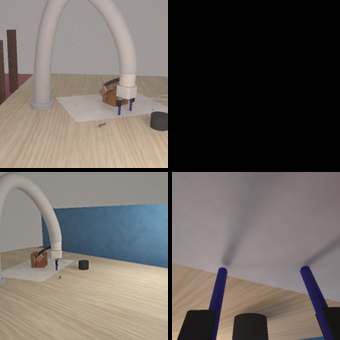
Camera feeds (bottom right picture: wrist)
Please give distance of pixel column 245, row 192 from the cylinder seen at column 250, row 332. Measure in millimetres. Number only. 180
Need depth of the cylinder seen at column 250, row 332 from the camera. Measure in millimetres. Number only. 162
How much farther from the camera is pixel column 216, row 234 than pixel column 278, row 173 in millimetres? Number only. 22
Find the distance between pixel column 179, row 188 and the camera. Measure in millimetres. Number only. 55
